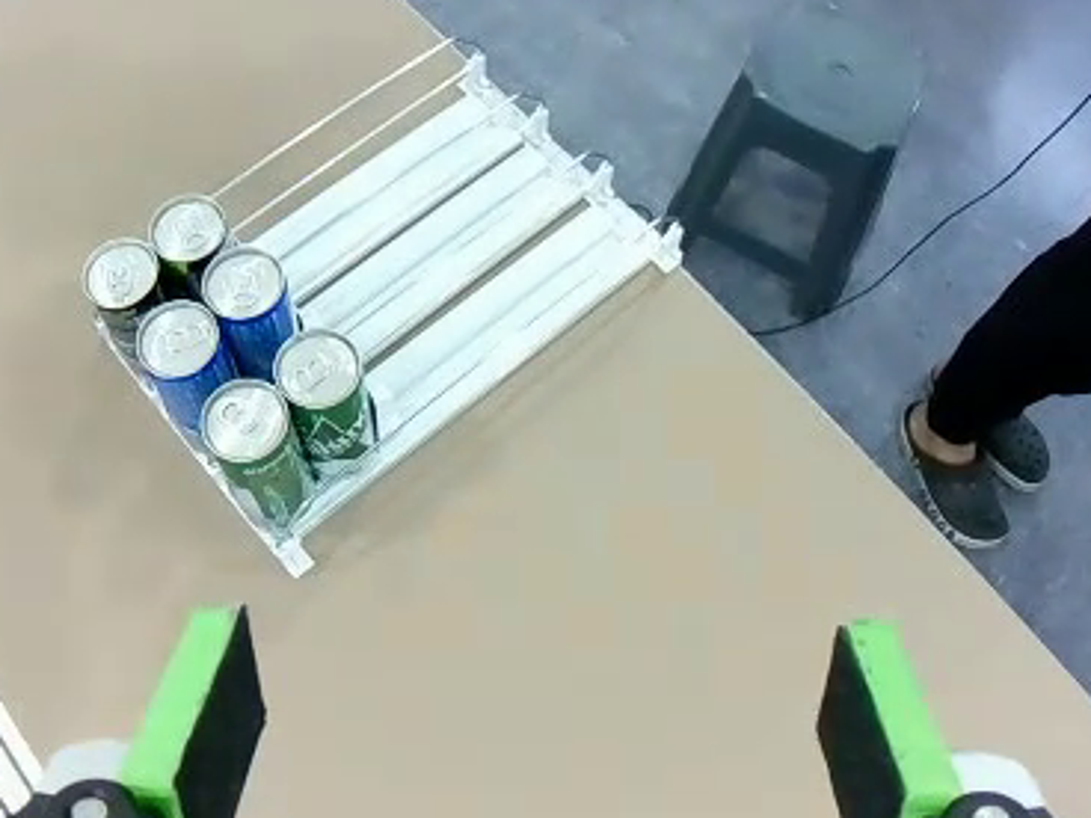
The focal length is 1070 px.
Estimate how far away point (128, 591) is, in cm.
68.8
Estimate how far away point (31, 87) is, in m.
0.875
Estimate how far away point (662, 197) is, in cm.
193.3
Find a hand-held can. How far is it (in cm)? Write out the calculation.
Pixel: (318, 368)
Endpoints: (291, 408), (362, 385)
Size in pixels = √((362 − 291)² + (408 − 385)²) = 75 px
Real size ≈ 4.3 cm
Distance = focal length × real size ÷ size in pixels = 1070 × 4.3 ÷ 75 = 61.3 cm
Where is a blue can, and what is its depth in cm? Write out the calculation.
Pixel: (244, 286)
Endpoints: (224, 326), (288, 295)
Size in pixels = √((288 − 224)² + (326 − 295)²) = 71 px
Real size ≈ 4.3 cm
Distance = focal length × real size ÷ size in pixels = 1070 × 4.3 ÷ 71 = 64.8 cm
